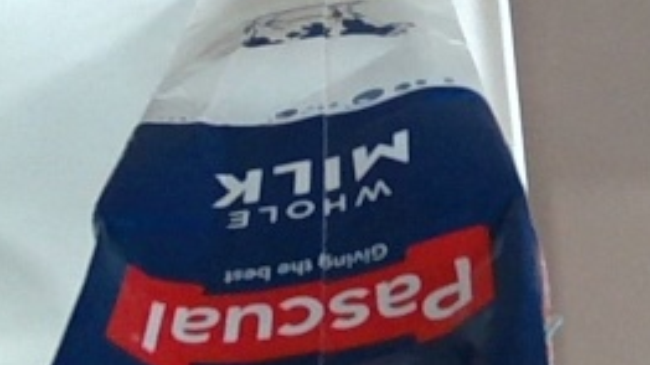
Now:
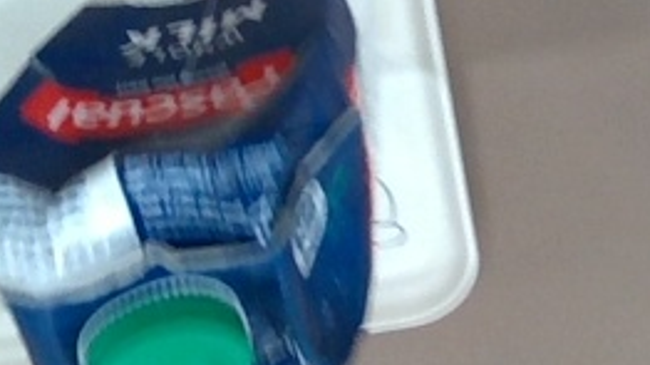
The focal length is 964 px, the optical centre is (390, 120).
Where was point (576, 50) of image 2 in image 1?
out of view
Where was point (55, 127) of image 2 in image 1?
moved
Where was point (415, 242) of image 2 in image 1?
out of view
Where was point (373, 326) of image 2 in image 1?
out of view
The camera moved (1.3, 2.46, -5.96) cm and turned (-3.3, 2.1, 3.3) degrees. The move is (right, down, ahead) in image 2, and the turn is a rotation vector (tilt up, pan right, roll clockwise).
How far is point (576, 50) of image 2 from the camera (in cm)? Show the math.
Match in image 1: out of view, so can't triangulate
Depth ≈ 38.5 cm
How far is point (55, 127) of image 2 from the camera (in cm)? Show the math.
Match in image 1: it moved, so can't triangulate
Depth ≈ 19.5 cm
